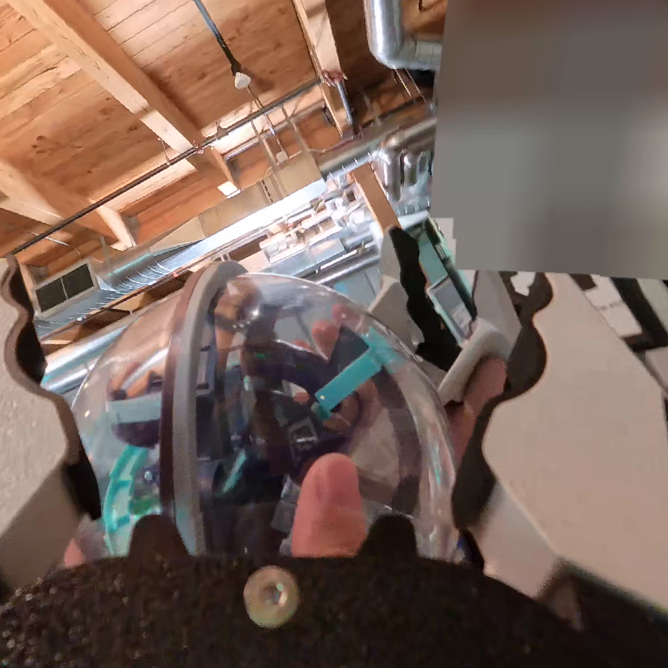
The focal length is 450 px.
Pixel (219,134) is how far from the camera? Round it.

2.9 m

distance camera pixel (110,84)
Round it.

2.4 m

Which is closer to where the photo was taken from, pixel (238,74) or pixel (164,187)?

pixel (238,74)

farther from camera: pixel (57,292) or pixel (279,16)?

pixel (57,292)

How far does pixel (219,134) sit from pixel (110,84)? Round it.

0.8 m

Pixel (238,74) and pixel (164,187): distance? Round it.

1.8 m

